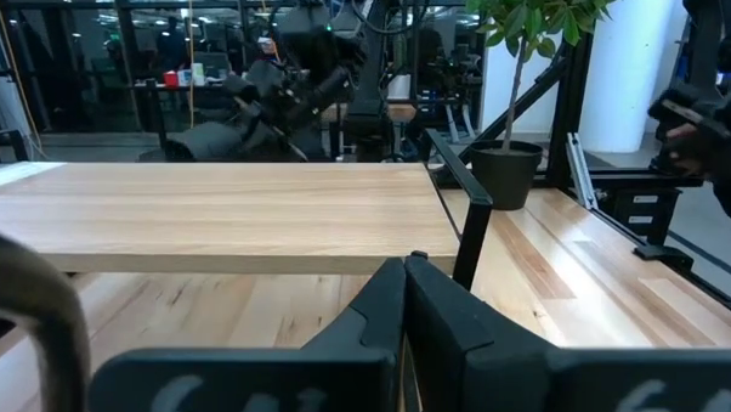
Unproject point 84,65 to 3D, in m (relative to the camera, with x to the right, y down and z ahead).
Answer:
(-2.258, -1.132, 3.156)

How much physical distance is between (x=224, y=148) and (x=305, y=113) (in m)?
0.12

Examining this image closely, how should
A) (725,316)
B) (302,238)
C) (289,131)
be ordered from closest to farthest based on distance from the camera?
(302,238) → (725,316) → (289,131)

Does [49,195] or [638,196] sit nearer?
[49,195]

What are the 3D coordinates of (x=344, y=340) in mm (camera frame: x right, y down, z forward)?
(-3, 21, 61)

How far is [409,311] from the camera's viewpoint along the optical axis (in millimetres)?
88

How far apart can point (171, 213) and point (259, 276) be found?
0.738 ft

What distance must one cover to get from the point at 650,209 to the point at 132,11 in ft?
11.78

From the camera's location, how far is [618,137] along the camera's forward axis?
309.5cm

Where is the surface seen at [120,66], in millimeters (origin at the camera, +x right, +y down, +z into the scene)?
(-1967, -1123, 3158)

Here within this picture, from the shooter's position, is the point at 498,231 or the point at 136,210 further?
the point at 498,231

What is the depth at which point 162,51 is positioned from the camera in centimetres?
311.2

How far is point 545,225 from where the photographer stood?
1.915 ft

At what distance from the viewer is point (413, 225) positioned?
0.739 ft

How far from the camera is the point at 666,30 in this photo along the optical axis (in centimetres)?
280.7

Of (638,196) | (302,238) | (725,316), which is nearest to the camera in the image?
(302,238)

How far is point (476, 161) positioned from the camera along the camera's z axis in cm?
64.8

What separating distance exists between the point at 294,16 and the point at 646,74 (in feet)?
11.12

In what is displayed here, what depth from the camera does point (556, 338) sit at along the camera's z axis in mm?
348

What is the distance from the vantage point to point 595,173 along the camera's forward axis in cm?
68.8

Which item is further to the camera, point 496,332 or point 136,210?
point 136,210

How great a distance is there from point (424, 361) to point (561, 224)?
58.2 cm

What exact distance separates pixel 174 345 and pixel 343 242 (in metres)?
0.23
